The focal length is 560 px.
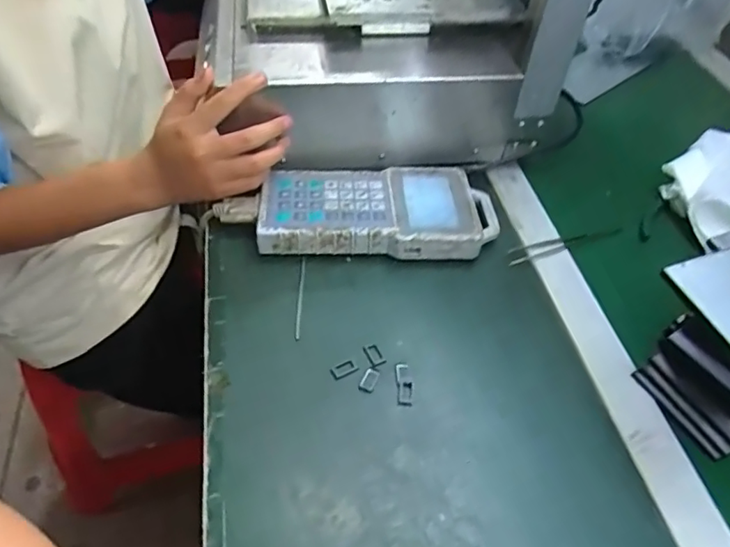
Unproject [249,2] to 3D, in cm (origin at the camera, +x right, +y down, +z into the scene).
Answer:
(-11.8, -27.5, 56.9)

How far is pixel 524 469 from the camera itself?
0.401 meters

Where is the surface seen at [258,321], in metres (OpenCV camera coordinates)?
(-0.089, 0.040, 0.465)

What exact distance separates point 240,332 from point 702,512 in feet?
1.178

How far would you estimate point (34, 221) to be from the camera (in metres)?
0.543

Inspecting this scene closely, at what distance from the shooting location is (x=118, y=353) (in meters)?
0.752

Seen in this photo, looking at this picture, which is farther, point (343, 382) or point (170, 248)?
point (170, 248)

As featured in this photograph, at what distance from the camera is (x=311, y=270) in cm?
50.6

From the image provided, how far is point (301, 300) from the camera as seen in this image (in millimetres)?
483

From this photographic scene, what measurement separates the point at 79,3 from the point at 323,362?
0.413 meters

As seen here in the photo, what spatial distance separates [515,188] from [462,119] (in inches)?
3.97

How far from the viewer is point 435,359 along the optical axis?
17.76 inches

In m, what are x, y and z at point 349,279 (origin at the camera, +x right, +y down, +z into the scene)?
(-0.014, 0.005, 0.507)

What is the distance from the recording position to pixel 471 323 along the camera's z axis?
477 millimetres

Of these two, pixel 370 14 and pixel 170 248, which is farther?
pixel 170 248

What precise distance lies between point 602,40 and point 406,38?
39.8cm

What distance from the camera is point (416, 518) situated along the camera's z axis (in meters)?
0.370

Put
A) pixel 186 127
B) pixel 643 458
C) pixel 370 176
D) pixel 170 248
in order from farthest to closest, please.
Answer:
1. pixel 170 248
2. pixel 370 176
3. pixel 186 127
4. pixel 643 458

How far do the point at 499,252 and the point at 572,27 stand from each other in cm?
21.1

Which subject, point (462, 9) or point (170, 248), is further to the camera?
point (170, 248)

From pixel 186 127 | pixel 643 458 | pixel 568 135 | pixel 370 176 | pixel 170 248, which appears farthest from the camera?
pixel 170 248

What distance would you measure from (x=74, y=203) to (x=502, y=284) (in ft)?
1.348

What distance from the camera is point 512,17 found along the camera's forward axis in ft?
1.873
